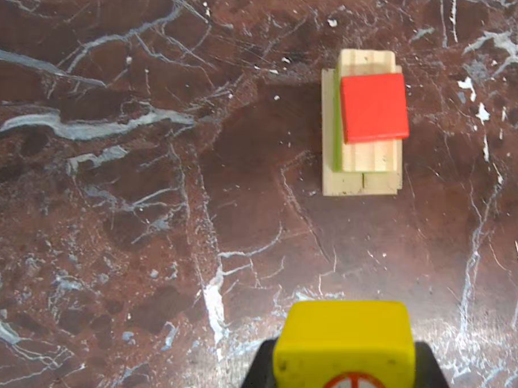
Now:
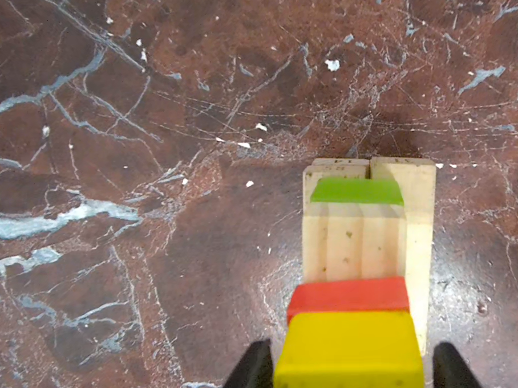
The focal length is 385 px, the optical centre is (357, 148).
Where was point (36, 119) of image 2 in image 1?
[122, 51]
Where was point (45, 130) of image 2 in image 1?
[128, 59]
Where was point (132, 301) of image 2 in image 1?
[182, 187]
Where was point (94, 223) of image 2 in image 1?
[158, 126]
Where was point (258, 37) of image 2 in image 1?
[285, 5]
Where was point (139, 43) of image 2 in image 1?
[205, 4]
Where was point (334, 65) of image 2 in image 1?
[333, 23]
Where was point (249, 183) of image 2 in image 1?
[276, 97]
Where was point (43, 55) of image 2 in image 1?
[134, 9]
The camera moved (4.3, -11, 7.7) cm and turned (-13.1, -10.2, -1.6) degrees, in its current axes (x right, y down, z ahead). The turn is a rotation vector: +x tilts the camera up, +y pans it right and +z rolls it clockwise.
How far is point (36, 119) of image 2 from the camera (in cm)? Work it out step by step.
Same point in image 1: (122, 51)
Lens distortion: small, but non-square pixels can throw off triangulation
Depth ≈ 18.0 cm
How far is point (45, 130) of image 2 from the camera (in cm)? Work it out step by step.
Same point in image 1: (128, 59)
Lens distortion: small
Corrected for the turn = (128, 59) rotated by (13.1, 10.2, 1.6) degrees = (202, -34)
Disparity in y = -34 − 130 = -164 px
Pixels from centre = -34 − 148 = -182 px
Depth = (focal length × move down − pixels from centre × move ahead) ÷ disparity = (385 × (-11) − (-182) × 7.7) ÷ (-164) = (-4235 − (-1401.4)) ÷ (-164) = -2833.6 ÷ (-164) = 17.3 cm
